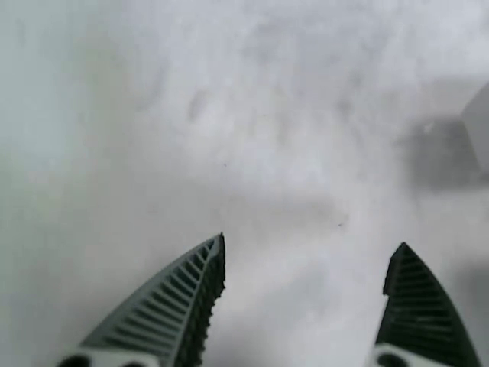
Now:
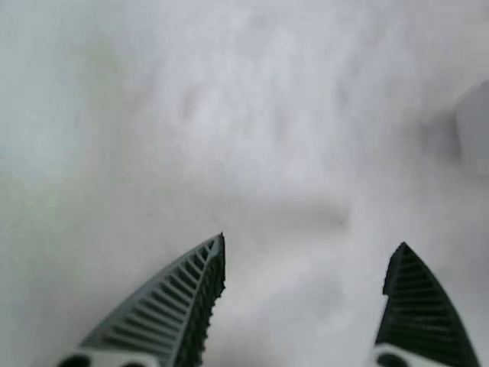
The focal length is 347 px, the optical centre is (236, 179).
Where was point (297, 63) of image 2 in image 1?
[301, 68]
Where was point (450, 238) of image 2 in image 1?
[448, 242]
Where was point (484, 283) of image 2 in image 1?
[481, 285]
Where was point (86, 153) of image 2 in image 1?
[90, 153]
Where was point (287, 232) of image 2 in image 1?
[289, 234]
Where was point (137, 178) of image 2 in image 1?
[141, 179]
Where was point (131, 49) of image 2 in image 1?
[136, 51]
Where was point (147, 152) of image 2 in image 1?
[151, 153]
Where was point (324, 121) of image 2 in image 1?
[326, 126]
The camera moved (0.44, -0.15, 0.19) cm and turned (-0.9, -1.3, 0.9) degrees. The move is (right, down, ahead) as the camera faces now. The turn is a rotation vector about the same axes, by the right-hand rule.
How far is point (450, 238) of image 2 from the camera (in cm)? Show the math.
Match in image 1: (448, 242)
Lens distortion: small
Without the rotation = (448, 242) rotated by (0.9, 1.3, -0.9) degrees = (459, 234)
Disparity in x = 459 - 450 = 9 px, too small to triangulate
Estimated depth ≈ 12.8 cm
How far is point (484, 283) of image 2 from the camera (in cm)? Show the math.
Match in image 1: (481, 285)
Lens distortion: small
Without the rotation = (481, 285) rotated by (0.9, 1.3, -0.9) degrees = (493, 277)
Disparity in x = 493 - 484 = 9 px, too small to triangulate
Estimated depth ≈ 12.7 cm
